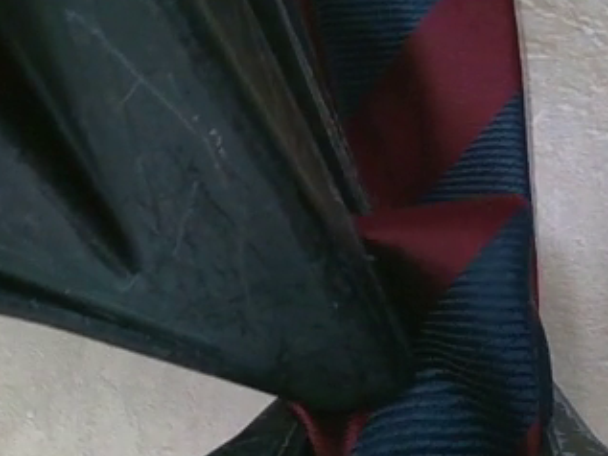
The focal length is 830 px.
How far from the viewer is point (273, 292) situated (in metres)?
0.099

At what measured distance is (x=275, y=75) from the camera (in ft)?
0.319

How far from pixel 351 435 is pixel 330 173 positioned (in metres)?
0.035

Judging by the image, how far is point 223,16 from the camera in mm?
85

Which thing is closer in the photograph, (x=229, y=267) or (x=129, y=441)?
(x=229, y=267)

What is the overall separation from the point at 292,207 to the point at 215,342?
0.023m

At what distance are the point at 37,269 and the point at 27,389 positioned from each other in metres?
0.095

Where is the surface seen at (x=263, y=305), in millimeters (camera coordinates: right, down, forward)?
(-4, 9, 101)

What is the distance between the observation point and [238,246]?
3.72 inches

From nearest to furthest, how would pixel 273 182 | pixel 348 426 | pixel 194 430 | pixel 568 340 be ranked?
pixel 273 182 → pixel 348 426 → pixel 568 340 → pixel 194 430

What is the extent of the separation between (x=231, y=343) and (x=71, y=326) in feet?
0.060

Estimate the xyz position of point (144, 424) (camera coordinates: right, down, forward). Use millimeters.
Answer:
(-31, 39, 174)

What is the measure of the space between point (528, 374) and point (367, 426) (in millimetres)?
25

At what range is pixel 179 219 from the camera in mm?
92

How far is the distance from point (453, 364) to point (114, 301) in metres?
0.046

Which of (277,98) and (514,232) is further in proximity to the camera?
(514,232)

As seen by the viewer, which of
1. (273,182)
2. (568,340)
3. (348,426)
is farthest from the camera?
(568,340)

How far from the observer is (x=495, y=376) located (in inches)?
4.55

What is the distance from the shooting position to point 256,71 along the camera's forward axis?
0.089m

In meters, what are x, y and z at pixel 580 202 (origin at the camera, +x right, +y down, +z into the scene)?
(0.051, -0.005, 0.148)

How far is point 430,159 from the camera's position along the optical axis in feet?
0.491

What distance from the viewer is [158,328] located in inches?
4.05

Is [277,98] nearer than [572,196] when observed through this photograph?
Yes
